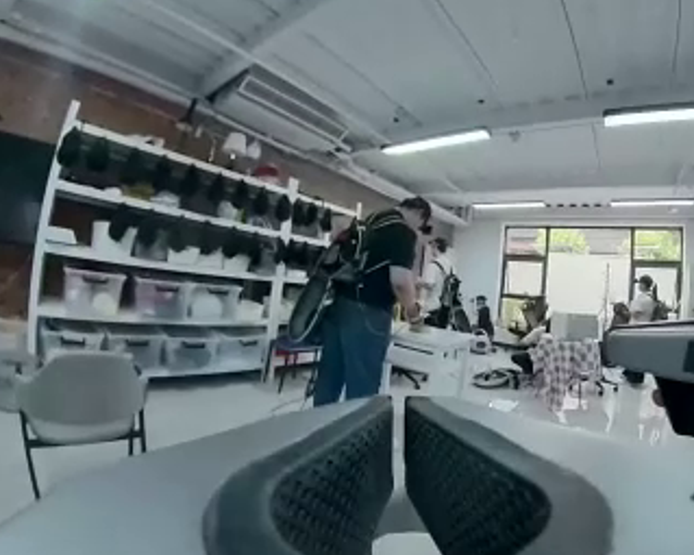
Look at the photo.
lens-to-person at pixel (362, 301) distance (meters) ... 1.9
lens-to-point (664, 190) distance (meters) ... 3.0
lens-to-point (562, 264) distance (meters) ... 4.8
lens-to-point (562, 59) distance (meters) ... 1.8
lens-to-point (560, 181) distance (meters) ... 3.9
